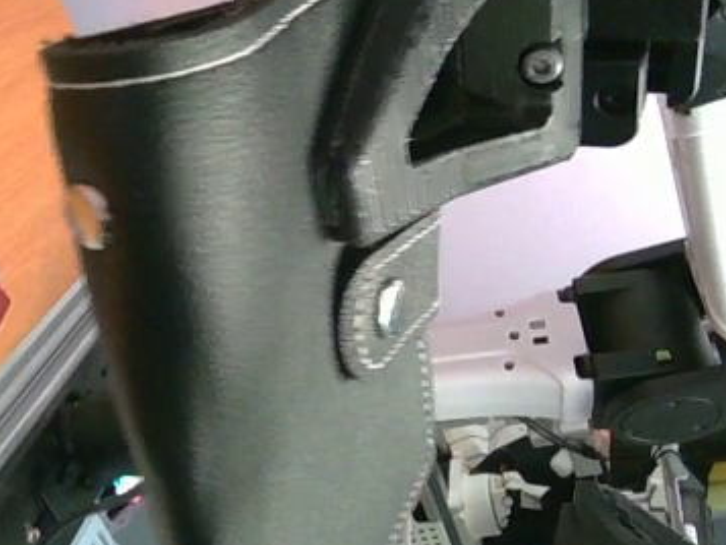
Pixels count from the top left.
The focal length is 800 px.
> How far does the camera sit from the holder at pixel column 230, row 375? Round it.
9 centimetres
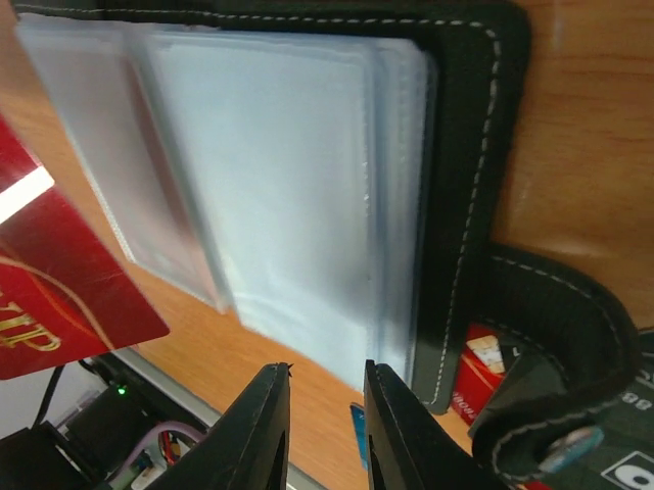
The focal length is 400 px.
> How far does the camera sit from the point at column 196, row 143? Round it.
10 centimetres
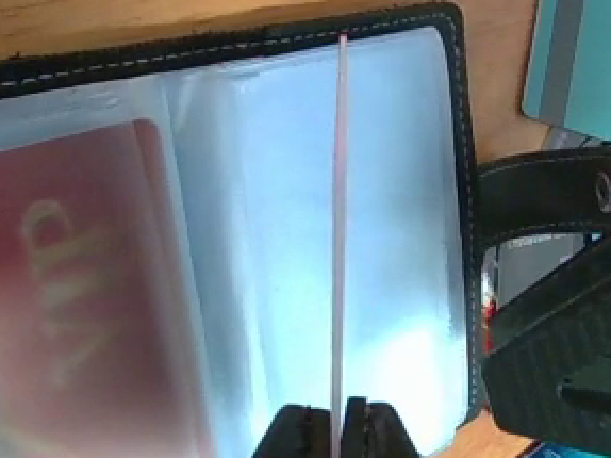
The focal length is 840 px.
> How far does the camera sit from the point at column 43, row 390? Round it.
13 centimetres
